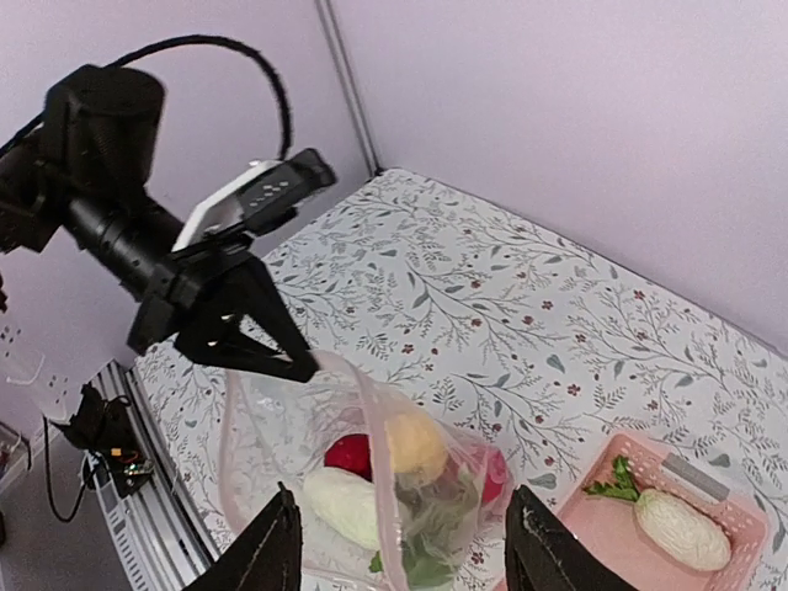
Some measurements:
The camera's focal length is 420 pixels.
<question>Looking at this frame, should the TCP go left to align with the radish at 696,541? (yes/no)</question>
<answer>no</answer>
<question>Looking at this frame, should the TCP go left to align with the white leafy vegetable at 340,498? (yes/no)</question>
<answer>yes</answer>
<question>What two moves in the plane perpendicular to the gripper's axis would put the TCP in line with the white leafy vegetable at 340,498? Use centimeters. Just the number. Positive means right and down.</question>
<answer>(-4.7, 20.7)</answer>
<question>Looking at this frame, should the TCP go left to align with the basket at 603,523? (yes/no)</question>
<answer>no</answer>
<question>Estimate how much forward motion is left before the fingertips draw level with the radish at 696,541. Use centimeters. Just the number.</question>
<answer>9.3</answer>
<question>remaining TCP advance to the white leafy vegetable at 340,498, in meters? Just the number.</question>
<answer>0.158</answer>
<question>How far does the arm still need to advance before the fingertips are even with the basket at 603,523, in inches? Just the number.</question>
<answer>6.4</answer>
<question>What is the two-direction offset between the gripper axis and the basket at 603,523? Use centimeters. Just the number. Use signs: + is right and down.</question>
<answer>(22.4, 29.5)</answer>
